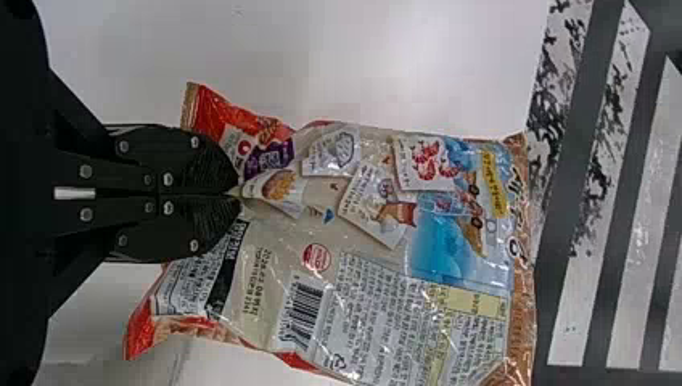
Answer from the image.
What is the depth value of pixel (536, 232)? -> ~1.80 m
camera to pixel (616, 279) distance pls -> ~2.32 m
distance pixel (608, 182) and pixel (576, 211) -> ~0.42 m
